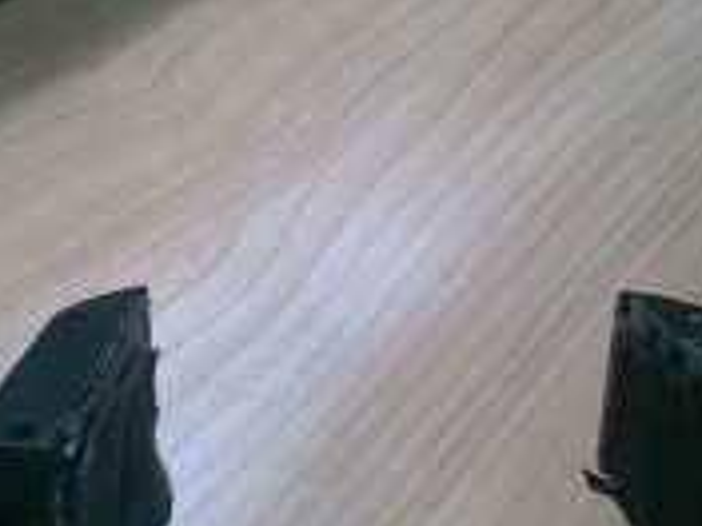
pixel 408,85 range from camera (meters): 0.25
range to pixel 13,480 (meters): 0.07
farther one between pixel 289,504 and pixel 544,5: pixel 544,5
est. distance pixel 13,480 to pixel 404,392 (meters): 0.13
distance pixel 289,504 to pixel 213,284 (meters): 0.05
